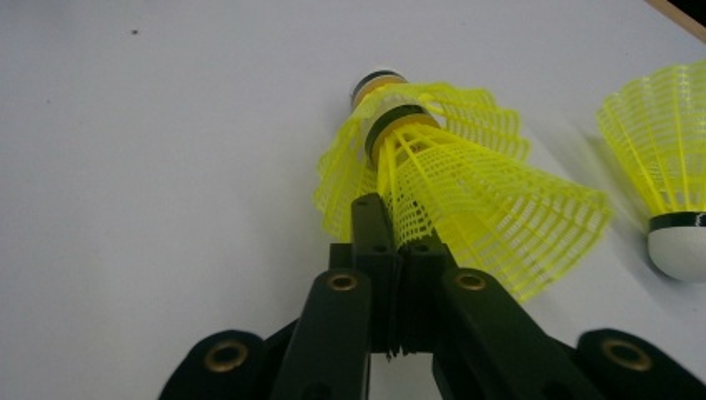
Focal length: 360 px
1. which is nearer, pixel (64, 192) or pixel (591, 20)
pixel (64, 192)
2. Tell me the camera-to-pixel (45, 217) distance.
11.6 centimeters
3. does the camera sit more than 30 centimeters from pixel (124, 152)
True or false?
false
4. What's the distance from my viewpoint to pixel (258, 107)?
15.9 centimeters
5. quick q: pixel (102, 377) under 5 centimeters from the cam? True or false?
false
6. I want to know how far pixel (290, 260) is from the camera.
12.3 centimeters
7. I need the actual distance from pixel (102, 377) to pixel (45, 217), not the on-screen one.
5.6 centimeters
